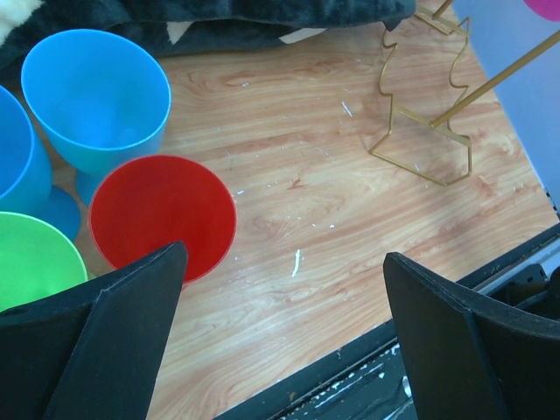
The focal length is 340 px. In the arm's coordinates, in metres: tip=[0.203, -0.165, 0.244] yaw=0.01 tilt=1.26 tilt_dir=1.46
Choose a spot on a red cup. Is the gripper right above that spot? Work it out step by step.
Red cup: pixel (158, 200)
Where the gripper would land: (201, 303)
Error right in the image ≈ -0.056 m
Error up in the image ≈ 0.061 m
Image right, in the arm's axes = (cos(yaw), sin(yaw)) = (cos(0.01), sin(0.01)) = (1.000, 0.010)
Image up, in the arm's axes = (-sin(yaw), cos(yaw)) = (-0.010, 1.000)
Move = error right × image right + error up × image up = -0.056 × (1.000, 0.010) + 0.061 × (-0.010, 1.000) = (-0.057, 0.060) m
New position = tip + move = (0.203, -0.165) + (-0.057, 0.060) = (0.146, -0.105) m
Distance to move = √((-0.057)² + 0.060²) = 0.083 m
Lined up (within 0.02 m)? 0.083 ≥ 0.02, so no
